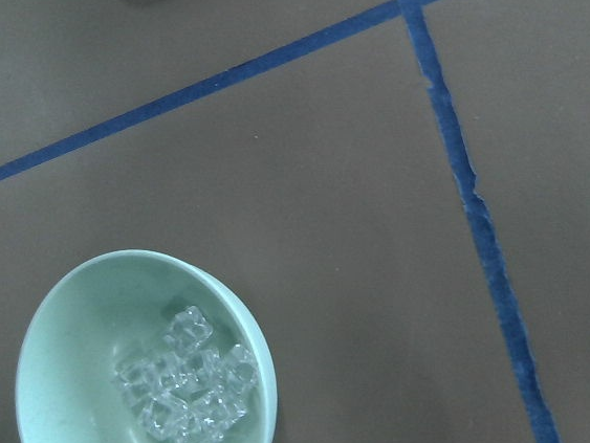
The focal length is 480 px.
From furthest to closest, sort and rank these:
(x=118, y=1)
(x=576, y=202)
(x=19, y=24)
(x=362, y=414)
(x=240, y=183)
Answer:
(x=19, y=24)
(x=118, y=1)
(x=240, y=183)
(x=362, y=414)
(x=576, y=202)

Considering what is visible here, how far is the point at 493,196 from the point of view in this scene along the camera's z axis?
23.1 cm

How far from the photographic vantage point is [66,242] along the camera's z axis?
0.310 meters

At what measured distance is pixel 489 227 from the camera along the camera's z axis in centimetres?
23.0

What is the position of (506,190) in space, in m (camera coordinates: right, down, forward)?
(0.099, -0.015, 0.229)

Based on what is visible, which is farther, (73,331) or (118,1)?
(118,1)

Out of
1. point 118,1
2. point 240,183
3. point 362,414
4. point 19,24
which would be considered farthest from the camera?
point 19,24

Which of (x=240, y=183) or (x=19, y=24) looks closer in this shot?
(x=240, y=183)

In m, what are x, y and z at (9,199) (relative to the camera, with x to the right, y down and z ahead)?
(-0.196, -0.015, 0.328)

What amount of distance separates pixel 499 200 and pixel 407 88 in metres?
0.072

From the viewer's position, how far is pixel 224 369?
0.257 meters

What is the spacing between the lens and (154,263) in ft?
0.750

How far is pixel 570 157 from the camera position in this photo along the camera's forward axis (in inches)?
8.73

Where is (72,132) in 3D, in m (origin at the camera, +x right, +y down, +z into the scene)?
(-0.146, -0.059, 0.316)

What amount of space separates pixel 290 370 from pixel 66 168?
195 millimetres

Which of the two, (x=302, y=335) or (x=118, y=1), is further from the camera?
(x=118, y=1)

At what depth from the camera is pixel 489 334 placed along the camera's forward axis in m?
0.226

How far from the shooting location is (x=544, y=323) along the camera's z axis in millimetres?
219

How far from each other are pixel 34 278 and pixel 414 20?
0.919ft

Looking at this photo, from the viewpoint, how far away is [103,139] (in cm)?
30.7

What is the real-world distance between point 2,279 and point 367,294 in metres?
0.248

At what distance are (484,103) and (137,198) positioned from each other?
7.93 inches

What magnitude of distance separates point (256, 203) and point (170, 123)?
0.252 feet
